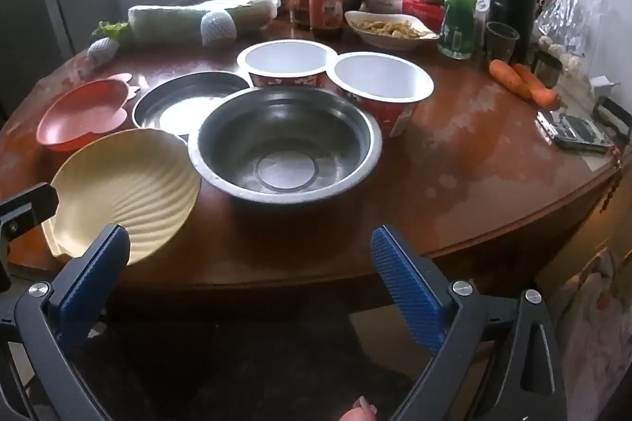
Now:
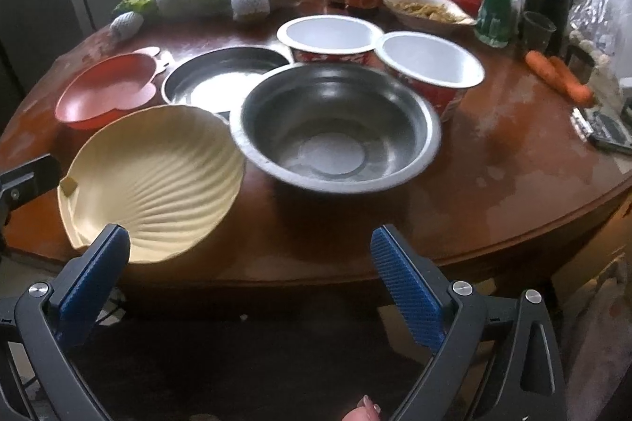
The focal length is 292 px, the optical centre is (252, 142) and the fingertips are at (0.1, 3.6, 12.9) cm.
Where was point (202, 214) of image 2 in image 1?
[165, 226]
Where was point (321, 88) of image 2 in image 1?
[274, 110]
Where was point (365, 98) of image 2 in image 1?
[315, 118]
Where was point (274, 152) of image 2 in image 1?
[231, 170]
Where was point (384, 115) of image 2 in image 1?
[333, 132]
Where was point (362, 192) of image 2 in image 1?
[303, 202]
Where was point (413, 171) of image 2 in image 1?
[351, 181]
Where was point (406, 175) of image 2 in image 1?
[345, 186]
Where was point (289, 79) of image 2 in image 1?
[244, 103]
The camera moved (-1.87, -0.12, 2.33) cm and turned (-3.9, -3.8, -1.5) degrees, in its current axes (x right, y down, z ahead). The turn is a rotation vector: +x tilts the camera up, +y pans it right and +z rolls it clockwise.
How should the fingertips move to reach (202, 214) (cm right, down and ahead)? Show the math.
In image 1: (165, 226)
Lens distortion: too large to triangulate
Depth ~ 18.1 cm
Right of the camera ~ -3.2 cm
Down from the camera ~ 4.6 cm
From the fingertips = (right, down, depth) - fingertips = (-3.2, 4.6, 18.1) - (0.1, 3.6, 12.9) = (-3.3, 1.0, 5.2) cm
Would closing now pinch that exact spot? no
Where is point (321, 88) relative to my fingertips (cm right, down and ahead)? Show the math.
In image 1: (274, 110)
Lens distortion: small
Without the rotation = (274, 110) rotated by (3.9, 3.8, 1.5) degrees = (295, 90)
Shift in x = 295 - 321 = -26 px
Pixels from centre = 295 - 252 = 43 px
Depth = (focal length * move right - pixels from centre * move ahead) / shift = (292 * (-1.87) - 43 * 2.33) / (-26) = (-546.04 - 100.19) / (-26) = -646.23 / (-26) = 24.9 cm
Right of the camera ~ 6.0 cm
Down from the camera ~ -4.8 cm
From the fingertips = (right, down, depth) - fingertips = (6.0, -4.8, 24.9) - (0.1, 3.6, 12.9) = (5.9, -8.4, 12.0) cm
Would closing now pinch that exact spot? no
